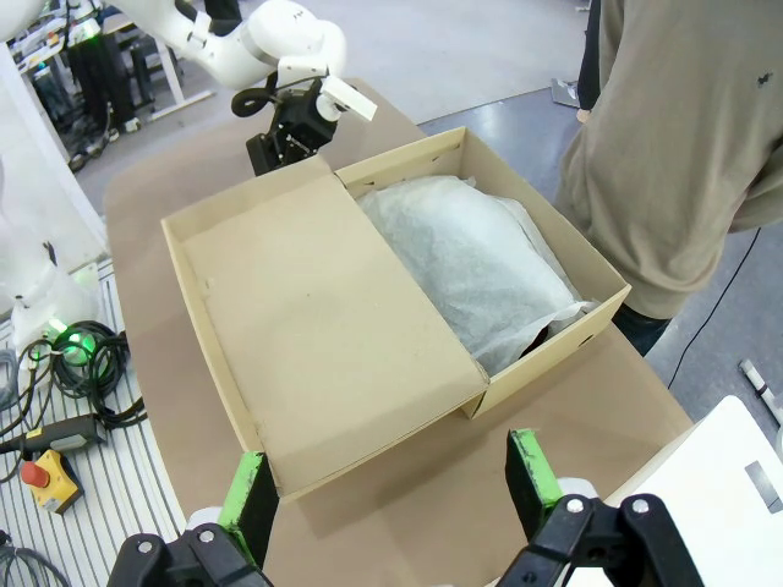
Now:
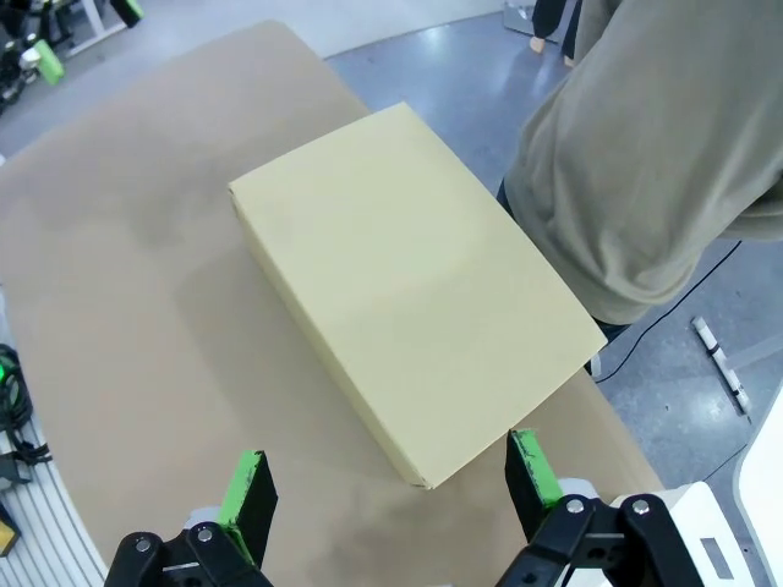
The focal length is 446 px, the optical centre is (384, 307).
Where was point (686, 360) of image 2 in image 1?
hidden
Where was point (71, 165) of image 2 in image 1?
[184, 179]
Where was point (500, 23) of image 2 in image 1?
[549, 99]
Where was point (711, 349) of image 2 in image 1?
[759, 389]
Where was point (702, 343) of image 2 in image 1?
[751, 384]
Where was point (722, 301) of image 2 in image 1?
[765, 342]
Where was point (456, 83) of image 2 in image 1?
[512, 154]
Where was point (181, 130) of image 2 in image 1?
hidden
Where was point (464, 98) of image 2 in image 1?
[519, 167]
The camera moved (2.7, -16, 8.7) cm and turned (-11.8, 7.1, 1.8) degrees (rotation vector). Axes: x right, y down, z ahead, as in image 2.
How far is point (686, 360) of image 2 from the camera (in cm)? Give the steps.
Same point in image 1: hidden, so can't triangulate
Depth: about 123.6 cm
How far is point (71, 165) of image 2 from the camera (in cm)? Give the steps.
Same point in image 1: (184, 179)
Lens distortion: too large to triangulate
Depth: about 61.2 cm
